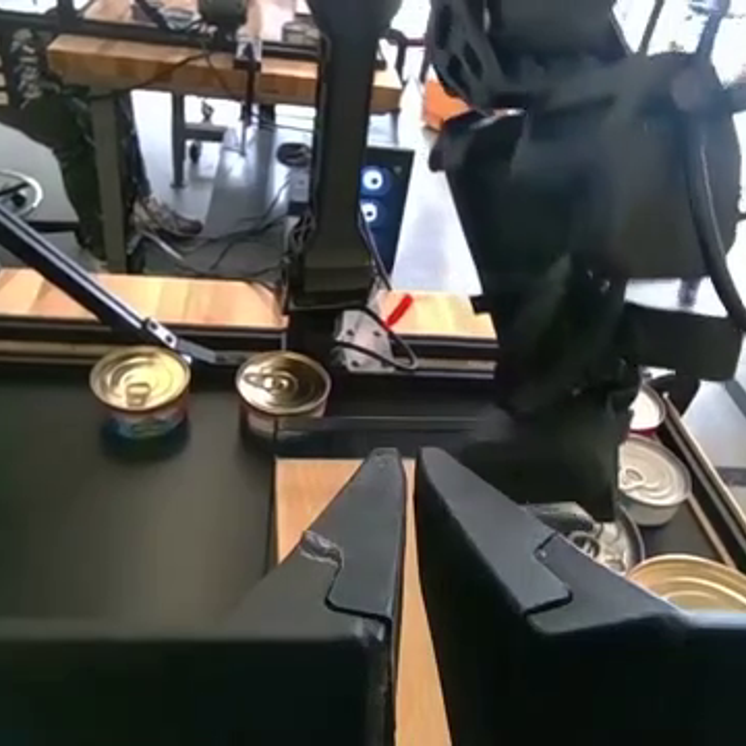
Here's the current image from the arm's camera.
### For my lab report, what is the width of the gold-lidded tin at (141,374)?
About 78 mm.

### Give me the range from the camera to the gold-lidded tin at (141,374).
About 621 mm.

